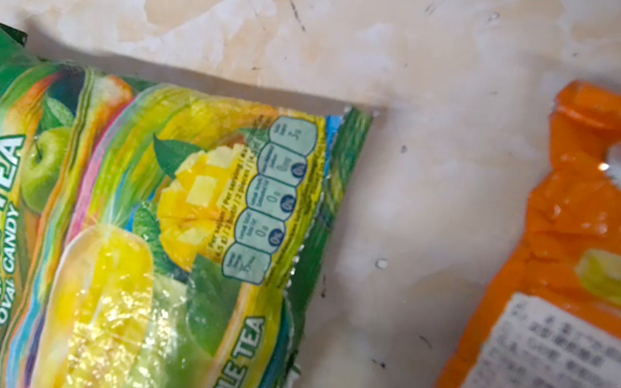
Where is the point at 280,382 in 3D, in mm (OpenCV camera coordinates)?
(-9, 45, 107)

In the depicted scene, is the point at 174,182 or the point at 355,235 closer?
the point at 174,182

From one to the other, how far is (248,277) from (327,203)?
0.086 feet

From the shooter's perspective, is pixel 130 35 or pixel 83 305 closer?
pixel 83 305

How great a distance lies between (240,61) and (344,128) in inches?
1.89

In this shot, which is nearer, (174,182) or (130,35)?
(174,182)

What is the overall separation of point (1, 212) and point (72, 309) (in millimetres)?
39

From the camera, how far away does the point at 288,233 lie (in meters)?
0.10

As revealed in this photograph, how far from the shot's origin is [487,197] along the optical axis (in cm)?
12.0

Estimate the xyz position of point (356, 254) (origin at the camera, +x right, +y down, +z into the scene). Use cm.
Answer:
(1.2, 1.6, 12.4)

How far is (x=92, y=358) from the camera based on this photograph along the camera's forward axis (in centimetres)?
9.8

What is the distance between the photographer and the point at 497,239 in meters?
0.12

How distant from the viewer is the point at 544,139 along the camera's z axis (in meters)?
0.12

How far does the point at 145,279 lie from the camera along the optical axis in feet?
0.33

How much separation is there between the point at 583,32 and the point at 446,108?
0.03 m

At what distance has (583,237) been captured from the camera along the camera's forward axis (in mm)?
100

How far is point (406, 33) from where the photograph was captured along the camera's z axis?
0.415ft

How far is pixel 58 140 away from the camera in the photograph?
0.11 m

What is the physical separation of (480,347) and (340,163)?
48mm

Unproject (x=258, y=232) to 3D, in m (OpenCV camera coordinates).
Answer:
(-0.014, 0.009, 0.103)

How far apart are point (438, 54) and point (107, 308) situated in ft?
0.36
